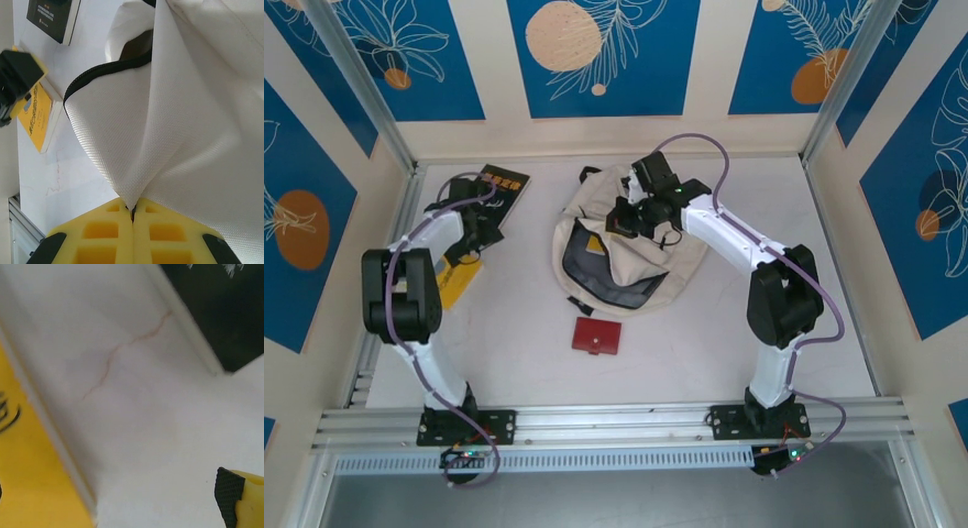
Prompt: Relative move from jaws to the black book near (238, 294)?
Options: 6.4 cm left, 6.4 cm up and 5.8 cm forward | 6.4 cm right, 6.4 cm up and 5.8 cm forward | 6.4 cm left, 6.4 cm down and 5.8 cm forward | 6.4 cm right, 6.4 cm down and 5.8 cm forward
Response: 6.4 cm right, 6.4 cm up and 5.8 cm forward

